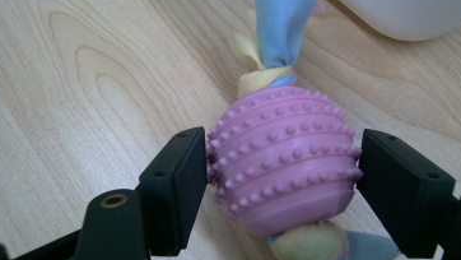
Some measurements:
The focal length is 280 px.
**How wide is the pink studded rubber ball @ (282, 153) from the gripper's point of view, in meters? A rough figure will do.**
Just about 0.05 m.

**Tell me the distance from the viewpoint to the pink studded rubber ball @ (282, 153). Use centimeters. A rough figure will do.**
That's 8 cm.

